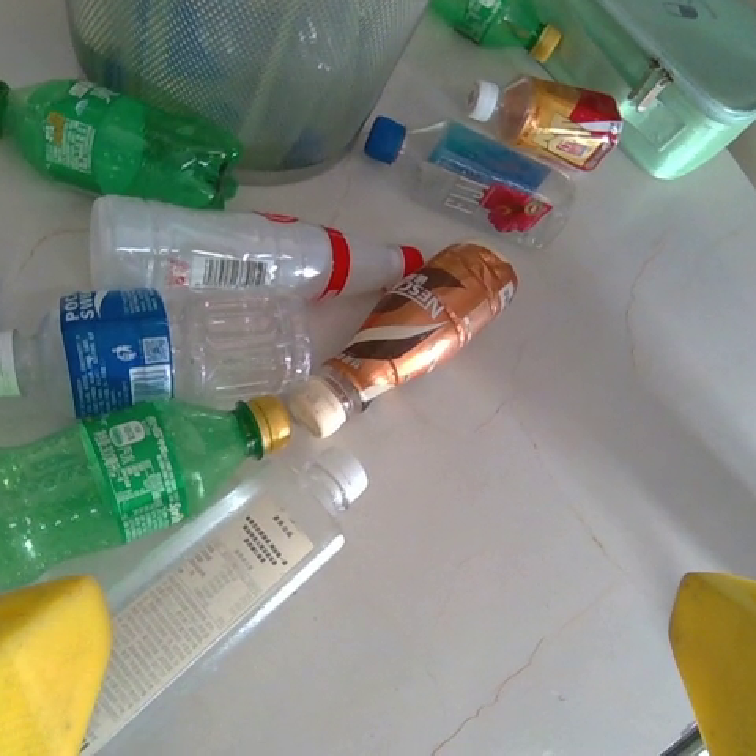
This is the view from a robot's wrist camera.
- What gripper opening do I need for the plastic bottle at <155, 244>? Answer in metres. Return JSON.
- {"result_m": 0.043}
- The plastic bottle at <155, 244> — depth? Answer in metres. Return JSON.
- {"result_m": 0.318}
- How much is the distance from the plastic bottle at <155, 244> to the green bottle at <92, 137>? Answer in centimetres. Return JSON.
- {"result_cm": 7.9}
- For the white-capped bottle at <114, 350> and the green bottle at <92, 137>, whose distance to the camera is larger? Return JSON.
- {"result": "green bottle"}
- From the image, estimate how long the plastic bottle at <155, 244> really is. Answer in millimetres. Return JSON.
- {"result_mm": 202}
